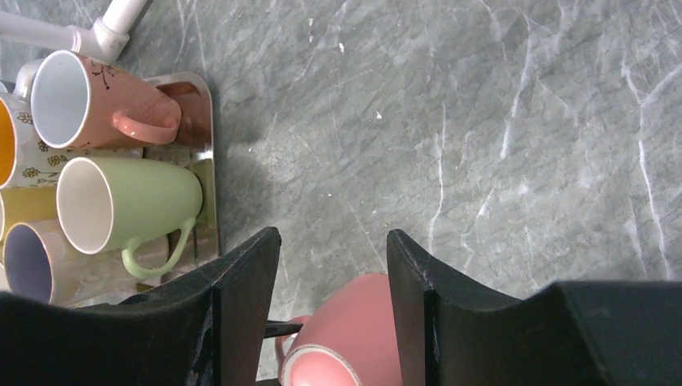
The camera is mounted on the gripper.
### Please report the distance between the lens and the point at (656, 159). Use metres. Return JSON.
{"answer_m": 0.209}

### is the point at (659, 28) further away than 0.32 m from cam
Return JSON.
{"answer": false}

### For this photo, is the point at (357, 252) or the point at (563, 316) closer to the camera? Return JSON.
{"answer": "point at (563, 316)"}

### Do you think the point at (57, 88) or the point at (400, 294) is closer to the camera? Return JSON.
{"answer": "point at (400, 294)"}

